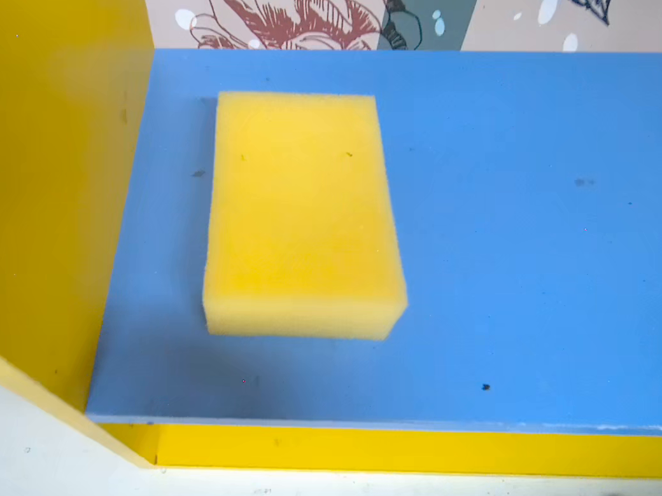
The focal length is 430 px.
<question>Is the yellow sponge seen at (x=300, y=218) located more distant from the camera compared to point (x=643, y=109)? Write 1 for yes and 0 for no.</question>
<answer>0</answer>
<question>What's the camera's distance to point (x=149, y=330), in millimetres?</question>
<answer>Approximately 162 millimetres</answer>
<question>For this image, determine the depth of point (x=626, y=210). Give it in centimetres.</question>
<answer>Approximately 23.0 centimetres</answer>
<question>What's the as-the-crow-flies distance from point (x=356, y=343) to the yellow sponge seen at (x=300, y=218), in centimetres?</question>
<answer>Approximately 5.2 centimetres</answer>
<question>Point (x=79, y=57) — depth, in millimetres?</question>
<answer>Approximately 140 millimetres</answer>
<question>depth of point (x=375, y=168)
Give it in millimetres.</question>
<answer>Approximately 183 millimetres</answer>
